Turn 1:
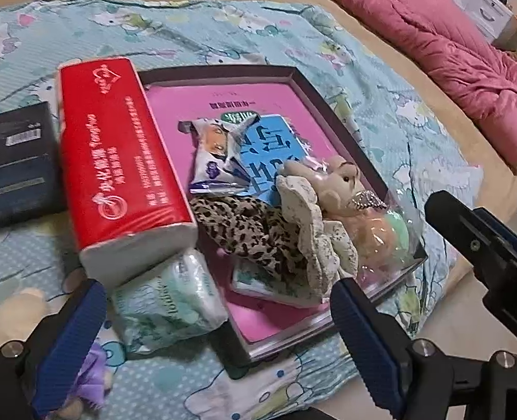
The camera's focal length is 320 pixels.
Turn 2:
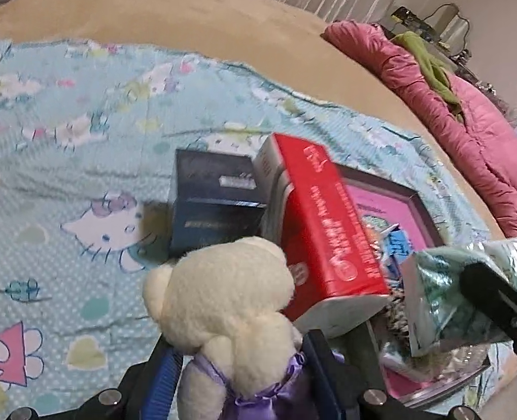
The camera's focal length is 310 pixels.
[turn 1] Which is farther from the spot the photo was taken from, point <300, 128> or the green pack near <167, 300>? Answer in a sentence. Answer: Between the green pack near <167, 300> and point <300, 128>, the one that lies farther from the camera is point <300, 128>.
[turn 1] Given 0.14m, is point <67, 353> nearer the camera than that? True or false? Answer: true
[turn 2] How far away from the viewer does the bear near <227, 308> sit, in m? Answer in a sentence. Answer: The image puts the bear near <227, 308> at a depth of 0.102m.
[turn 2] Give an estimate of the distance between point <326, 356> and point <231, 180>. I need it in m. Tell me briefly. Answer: The estimated distance from point <231, 180> to point <326, 356> is 0.196m.
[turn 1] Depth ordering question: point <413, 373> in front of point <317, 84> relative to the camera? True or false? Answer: true
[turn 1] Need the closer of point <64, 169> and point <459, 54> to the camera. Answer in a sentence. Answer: Of point <64, 169> and point <459, 54>, the one in front from the camera's view is point <64, 169>.
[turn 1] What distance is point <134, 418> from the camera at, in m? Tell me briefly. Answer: The camera depth at point <134, 418> is 0.183m.
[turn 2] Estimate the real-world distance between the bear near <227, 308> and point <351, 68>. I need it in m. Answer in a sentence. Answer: The real-world distance between the bear near <227, 308> and point <351, 68> is approximately 1.070m.
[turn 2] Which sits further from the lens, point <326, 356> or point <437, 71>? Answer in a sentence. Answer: Between point <326, 356> and point <437, 71>, the one that lies farther from the camera is point <437, 71>.
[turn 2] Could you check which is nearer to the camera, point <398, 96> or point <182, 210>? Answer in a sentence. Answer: Between point <398, 96> and point <182, 210>, the one more in the foreground is point <182, 210>.
